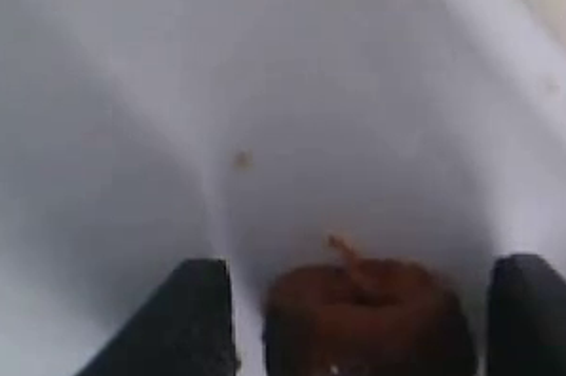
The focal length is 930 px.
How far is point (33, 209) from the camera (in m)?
0.13
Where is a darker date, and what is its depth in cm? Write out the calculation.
Pixel: (373, 354)
Edge pixels: (263, 340), (473, 340)
Span in pixels = 473 - 263 = 210 px
Physical span ≈ 2.6 cm
Distance from the camera = focal length · physical span / span in pixels = 930 · 2.6 / 210 = 11.5 cm
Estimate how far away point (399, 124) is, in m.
0.13
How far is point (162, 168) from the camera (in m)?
0.13
